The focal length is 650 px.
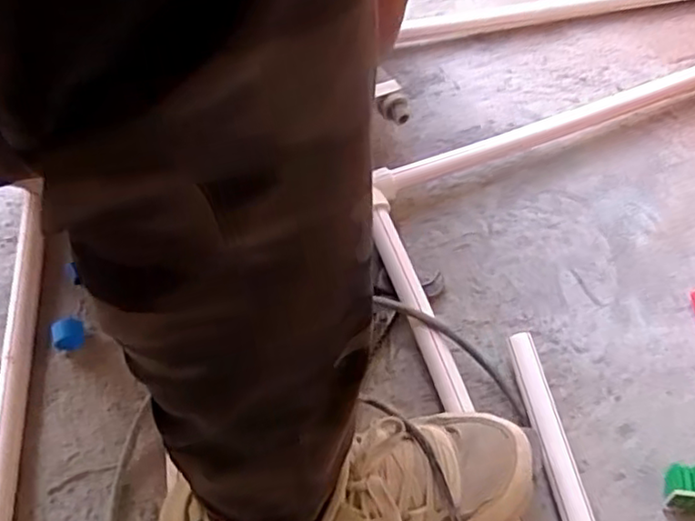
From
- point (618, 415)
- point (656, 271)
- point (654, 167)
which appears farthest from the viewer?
point (654, 167)

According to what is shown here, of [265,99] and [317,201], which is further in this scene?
[317,201]

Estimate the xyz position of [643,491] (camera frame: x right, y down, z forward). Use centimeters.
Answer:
(25.1, 19.5, 54.3)

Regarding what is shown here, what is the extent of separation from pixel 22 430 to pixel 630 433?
550 millimetres

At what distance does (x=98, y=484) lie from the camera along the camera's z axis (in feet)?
1.93

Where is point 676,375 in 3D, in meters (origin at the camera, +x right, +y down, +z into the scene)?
(0.304, 0.106, 0.588)

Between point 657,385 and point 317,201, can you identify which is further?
point 657,385

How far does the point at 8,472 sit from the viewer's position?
0.58m

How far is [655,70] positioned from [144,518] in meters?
0.76

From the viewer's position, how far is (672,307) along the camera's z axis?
2.044 feet

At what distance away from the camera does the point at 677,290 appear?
630mm

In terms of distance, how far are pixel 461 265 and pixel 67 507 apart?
428 mm

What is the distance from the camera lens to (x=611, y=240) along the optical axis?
0.67m

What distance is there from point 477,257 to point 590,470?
23.0 centimetres

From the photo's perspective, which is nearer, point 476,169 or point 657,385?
point 657,385

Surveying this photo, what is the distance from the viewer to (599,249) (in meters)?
0.67

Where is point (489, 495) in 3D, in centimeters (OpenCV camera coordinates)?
(11.0, 17.9, 49.7)

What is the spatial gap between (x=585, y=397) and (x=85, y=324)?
489mm

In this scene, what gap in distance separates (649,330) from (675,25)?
45.2cm

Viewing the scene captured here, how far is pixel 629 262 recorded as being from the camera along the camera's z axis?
0.65 metres

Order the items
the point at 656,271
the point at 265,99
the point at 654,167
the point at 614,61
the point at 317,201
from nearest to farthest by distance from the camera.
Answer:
the point at 265,99 < the point at 317,201 < the point at 656,271 < the point at 654,167 < the point at 614,61

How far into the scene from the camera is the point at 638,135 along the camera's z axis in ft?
2.42

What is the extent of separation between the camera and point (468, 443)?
51.0cm
